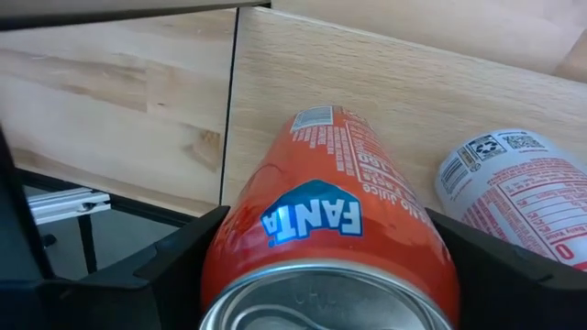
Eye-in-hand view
[INFO] the spot at (462,282) depth from viewpoint: 7.8 centimetres
[INFO] the spot at (326,185) depth from viewpoint: 6.6 centimetres
[INFO] the spot at (97,104) depth from viewpoint: 24.9 centimetres
[INFO] the spot at (320,237) depth from viewpoint: 5.8 centimetres
[INFO] the spot at (478,234) depth from viewpoint: 8.2 centimetres
[INFO] the spot at (102,174) depth from viewpoint: 28.5 centimetres
[INFO] camera-to-spot at (220,144) distance: 24.7 centimetres
[INFO] the spot at (462,282) distance from the spot at (220,144): 20.6 centimetres
